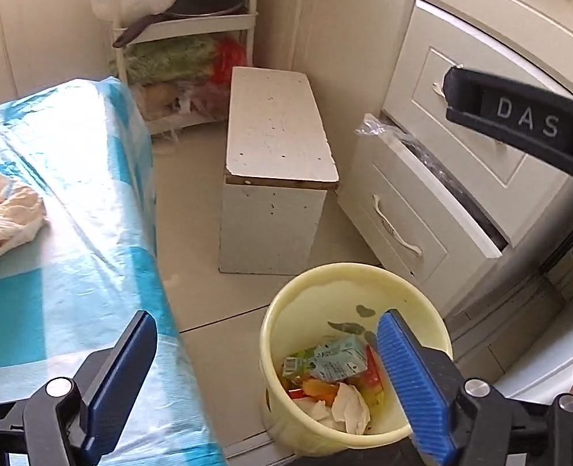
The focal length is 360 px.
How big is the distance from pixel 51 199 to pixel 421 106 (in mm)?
515

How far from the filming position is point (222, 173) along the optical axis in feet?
2.851

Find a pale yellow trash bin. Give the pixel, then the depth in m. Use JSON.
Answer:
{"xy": [412, 299], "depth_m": 0.415}

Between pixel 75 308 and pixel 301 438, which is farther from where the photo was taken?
pixel 301 438

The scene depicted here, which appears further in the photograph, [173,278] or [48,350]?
[173,278]

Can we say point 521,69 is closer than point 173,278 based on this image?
Yes

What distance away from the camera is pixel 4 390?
0.119 meters

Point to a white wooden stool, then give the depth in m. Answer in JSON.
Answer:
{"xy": [279, 160], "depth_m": 0.526}

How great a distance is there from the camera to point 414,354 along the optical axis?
9.3 centimetres

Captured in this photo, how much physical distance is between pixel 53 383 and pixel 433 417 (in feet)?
0.305

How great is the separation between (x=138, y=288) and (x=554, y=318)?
1.004 m

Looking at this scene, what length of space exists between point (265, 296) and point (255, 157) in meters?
0.279

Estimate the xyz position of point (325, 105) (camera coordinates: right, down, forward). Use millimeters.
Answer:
(89, -278, 743)

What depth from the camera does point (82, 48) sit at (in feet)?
2.612

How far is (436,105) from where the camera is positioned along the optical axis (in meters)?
0.480

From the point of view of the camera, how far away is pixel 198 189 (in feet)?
2.707

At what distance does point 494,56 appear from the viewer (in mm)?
359

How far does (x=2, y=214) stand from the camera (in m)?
0.152

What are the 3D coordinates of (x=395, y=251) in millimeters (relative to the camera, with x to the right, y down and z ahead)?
(191, 32, 605)
